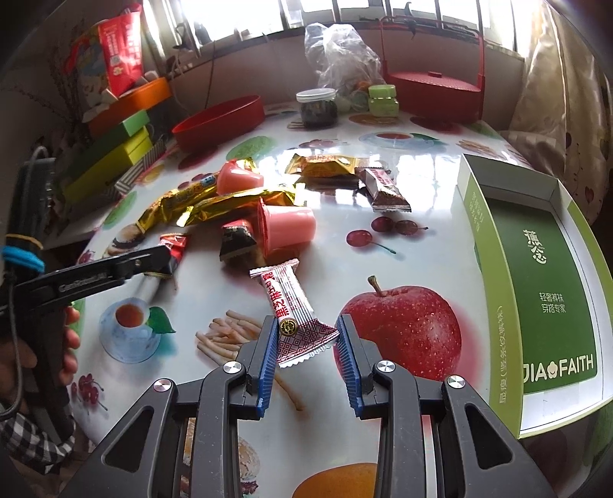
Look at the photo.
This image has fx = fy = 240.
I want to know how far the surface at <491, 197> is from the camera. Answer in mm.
184 millimeters.
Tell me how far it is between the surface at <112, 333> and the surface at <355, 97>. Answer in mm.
533 millimeters.
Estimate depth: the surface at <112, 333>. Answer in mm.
167 millimeters.
